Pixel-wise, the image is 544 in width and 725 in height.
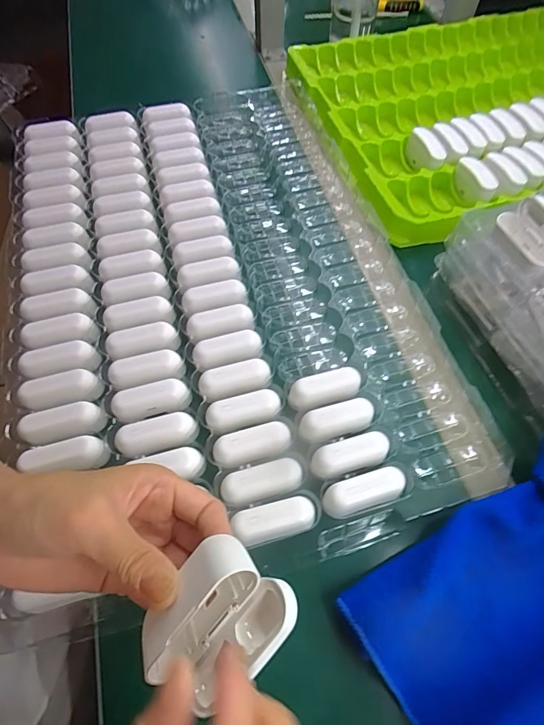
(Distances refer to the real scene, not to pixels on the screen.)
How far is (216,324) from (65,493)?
0.666ft

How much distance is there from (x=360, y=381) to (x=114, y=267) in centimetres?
26.8

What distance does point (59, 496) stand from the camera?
19.0 centimetres

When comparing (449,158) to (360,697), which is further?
(449,158)

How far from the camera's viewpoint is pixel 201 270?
1.284 feet

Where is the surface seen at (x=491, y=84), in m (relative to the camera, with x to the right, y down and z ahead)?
(0.320, -0.404, 0.555)

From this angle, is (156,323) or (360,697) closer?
(360,697)

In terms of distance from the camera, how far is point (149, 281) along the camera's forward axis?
15.19 inches

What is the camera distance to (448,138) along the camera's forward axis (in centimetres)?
48.3

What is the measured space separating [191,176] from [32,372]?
280 millimetres

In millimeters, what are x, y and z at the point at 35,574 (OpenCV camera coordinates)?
(-122, 110, 200)

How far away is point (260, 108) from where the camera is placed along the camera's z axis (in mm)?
559

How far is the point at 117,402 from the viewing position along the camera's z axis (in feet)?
1.063

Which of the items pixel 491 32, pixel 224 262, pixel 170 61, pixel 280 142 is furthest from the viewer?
pixel 170 61

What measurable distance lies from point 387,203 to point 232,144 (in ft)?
0.774

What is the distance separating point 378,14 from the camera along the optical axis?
27.31 inches

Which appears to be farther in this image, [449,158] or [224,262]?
[449,158]

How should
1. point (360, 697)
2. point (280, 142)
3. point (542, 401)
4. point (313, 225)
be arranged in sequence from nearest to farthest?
1. point (360, 697)
2. point (542, 401)
3. point (313, 225)
4. point (280, 142)

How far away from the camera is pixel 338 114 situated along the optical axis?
20.72 inches

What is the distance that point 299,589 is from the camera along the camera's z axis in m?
0.277

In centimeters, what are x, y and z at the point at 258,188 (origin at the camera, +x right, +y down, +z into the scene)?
(-1.6, -21.9, 48.8)

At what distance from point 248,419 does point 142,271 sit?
192 mm

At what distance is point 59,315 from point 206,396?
16.6 centimetres
